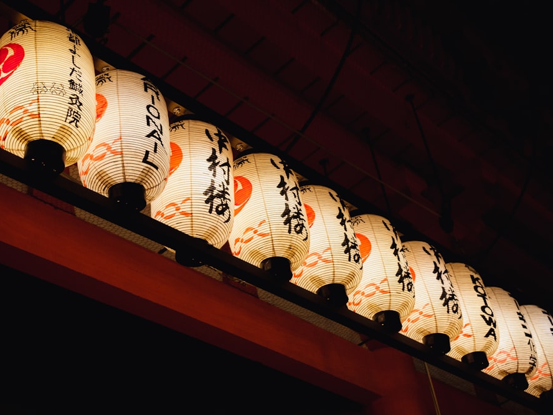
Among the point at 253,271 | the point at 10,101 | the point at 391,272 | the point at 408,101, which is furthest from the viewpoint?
the point at 408,101

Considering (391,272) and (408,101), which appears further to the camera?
(408,101)

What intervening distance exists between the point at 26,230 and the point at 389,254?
2.23 m

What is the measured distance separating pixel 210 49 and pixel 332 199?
4.91 ft

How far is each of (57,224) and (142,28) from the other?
4.68ft

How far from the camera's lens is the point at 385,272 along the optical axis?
3.24 meters

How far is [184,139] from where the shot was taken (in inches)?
109

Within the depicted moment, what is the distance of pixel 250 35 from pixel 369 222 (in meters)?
1.88

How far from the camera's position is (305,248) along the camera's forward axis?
284 cm

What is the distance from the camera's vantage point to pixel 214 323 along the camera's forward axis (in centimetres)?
413

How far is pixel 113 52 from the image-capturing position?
107 inches

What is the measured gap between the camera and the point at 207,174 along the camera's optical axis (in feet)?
8.71

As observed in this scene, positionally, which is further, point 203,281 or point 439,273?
point 203,281

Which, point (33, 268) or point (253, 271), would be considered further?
point (33, 268)

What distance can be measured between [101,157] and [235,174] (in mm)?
909

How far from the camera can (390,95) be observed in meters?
4.58

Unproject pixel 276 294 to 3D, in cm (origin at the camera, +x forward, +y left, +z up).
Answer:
(280, 0, -44)

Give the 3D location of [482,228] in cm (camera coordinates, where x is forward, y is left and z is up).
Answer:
(581, -215, -22)

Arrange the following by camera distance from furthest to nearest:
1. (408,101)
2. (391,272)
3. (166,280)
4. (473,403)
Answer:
(473,403) > (408,101) > (166,280) > (391,272)

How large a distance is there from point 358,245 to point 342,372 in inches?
78.3

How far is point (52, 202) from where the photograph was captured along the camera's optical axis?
373cm

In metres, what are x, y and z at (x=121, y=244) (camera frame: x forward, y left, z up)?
(3.94, 1.09, -0.26)

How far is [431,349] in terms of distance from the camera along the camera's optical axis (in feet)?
10.8
